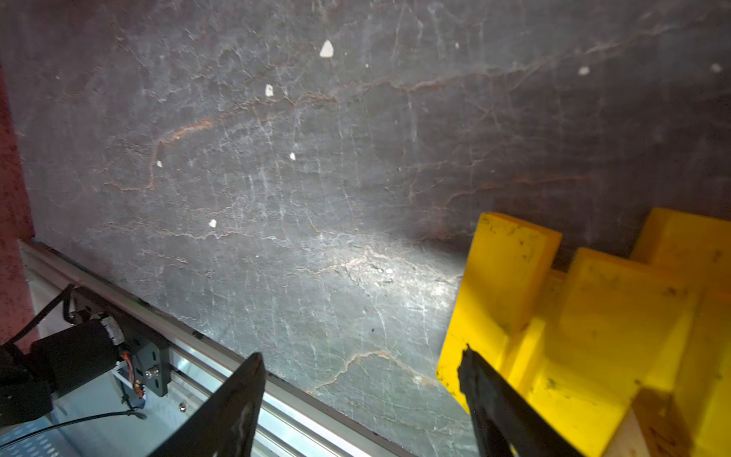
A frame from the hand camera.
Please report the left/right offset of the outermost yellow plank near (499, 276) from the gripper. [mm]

59 millimetres right to line up with the outermost yellow plank near (499, 276).

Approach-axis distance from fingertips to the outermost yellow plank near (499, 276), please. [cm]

The outermost yellow plank near (499, 276) is 2.8 centimetres ahead.

